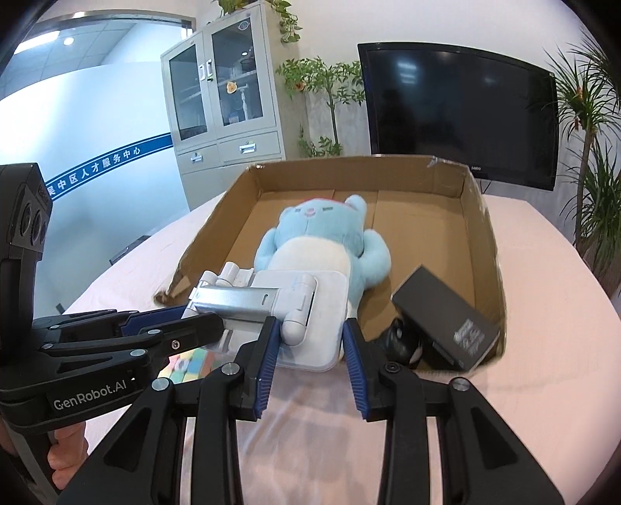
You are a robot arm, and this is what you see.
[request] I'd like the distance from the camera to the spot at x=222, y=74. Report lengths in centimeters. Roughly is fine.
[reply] 98
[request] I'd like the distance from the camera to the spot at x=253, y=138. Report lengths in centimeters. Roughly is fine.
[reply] 113
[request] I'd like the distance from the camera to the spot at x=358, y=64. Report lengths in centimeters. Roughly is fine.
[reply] 97
